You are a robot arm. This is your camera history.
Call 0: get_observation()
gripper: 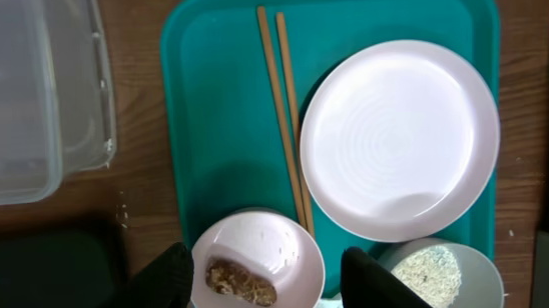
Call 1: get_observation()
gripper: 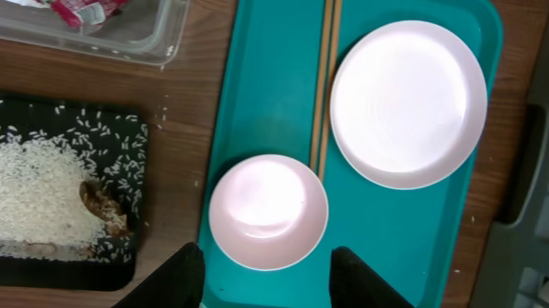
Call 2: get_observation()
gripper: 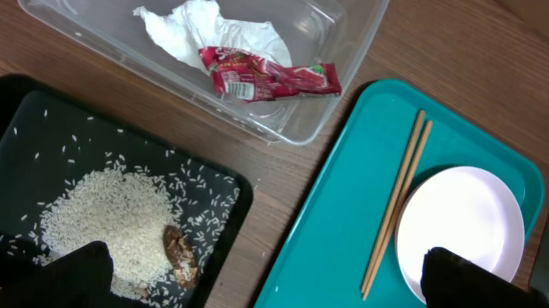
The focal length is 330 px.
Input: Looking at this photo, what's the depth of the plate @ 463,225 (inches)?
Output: 17.1 in
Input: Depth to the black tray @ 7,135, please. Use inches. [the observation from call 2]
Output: 12.7 in
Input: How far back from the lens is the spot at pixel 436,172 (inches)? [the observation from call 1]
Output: 15.2 in
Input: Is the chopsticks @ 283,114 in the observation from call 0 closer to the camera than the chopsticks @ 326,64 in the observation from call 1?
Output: Yes
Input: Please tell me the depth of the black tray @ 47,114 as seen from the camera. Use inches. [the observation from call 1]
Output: 12.8 in
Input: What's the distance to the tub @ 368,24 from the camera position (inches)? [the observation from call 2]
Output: 11.9 in
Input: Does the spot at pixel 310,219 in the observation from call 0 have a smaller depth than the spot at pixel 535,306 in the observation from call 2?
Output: No
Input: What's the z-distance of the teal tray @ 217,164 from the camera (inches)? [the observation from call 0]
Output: 12.2 in
